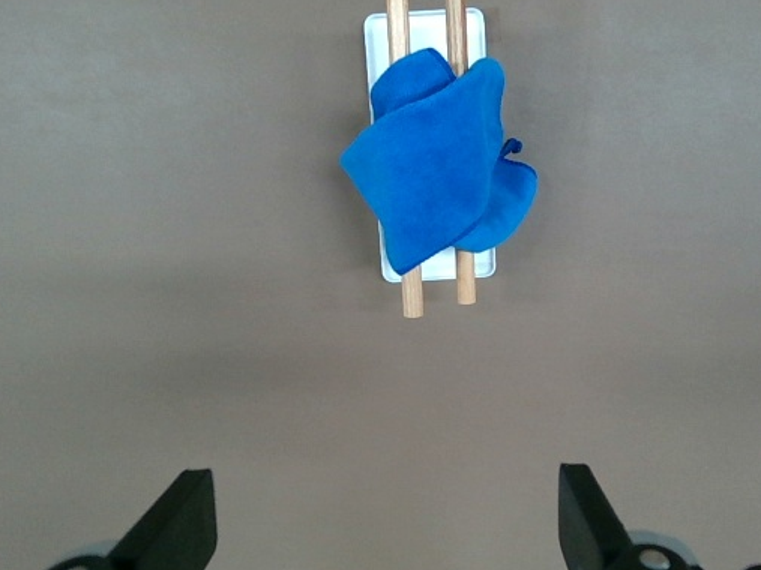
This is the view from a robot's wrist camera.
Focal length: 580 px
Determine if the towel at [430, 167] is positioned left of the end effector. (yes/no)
no

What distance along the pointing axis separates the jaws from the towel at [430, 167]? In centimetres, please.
24.5

